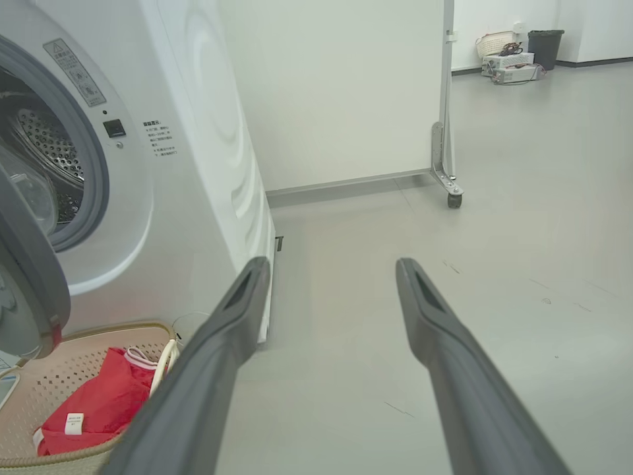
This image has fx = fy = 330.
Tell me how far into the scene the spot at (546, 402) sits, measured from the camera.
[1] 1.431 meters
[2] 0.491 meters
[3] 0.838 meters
2

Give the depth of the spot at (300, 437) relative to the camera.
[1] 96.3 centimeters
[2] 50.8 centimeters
2

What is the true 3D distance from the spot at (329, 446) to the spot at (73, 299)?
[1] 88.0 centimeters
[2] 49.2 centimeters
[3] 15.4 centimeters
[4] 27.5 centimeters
2

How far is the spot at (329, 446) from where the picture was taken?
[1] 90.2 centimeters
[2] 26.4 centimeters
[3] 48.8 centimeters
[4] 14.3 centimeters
3

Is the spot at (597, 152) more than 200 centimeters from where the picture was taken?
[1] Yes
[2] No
2

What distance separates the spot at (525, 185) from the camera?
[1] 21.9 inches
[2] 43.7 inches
2

